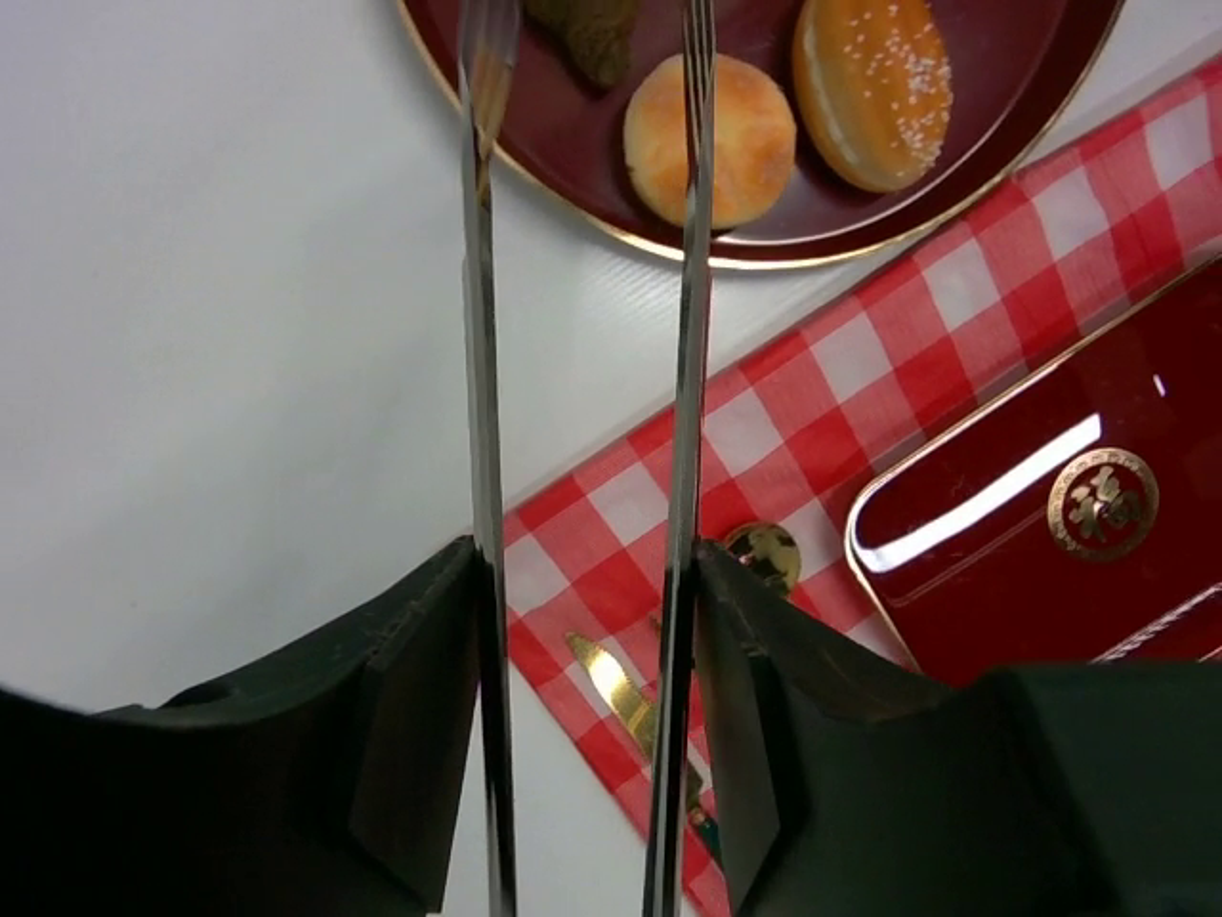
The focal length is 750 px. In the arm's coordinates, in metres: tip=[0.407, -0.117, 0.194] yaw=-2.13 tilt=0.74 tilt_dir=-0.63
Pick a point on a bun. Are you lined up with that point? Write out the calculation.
Bun: pixel (741, 144)
Spot straight below the gripper: (575, 448)
Gap right in the picture ≈ 0.062 m
Gap up in the picture ≈ 0.117 m
Picture right, in the arm's axes = (cos(yaw), sin(yaw)) = (cos(-2.13), sin(-2.13)) = (-0.531, -0.848)
Picture up, in the arm's axes = (-sin(yaw), cos(yaw)) = (0.848, -0.531)
Move = gap right × picture right + gap up × picture up = 0.062 × (-0.531, -0.848) + 0.117 × (0.848, -0.531) = (0.066, -0.115) m
Goal = tip + move = (0.407, -0.117) + (0.066, -0.115) = (0.473, -0.232) m
Length of the move = √(0.066² + (-0.115)²) = 0.133 m
Lined up (within 0.02 m)? 0.133 ≥ 0.02, so no
